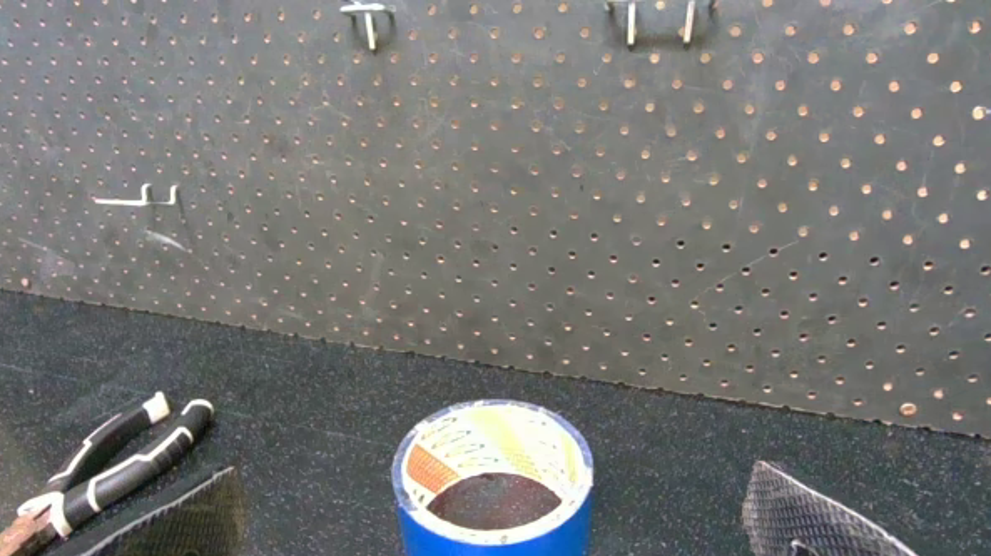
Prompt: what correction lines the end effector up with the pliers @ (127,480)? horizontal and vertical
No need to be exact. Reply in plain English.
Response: The offset is 8 inches left and 6 inches down.

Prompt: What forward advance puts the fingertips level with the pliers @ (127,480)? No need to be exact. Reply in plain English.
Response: Close to 6 inches.

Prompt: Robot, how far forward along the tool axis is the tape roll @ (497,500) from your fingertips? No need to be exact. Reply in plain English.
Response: That'd be 6 inches.

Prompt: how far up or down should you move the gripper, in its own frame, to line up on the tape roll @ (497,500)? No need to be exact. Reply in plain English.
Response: For the arm to point straight at the tape roll @ (497,500), its up/down shift in the tool frame is 6 inches down.

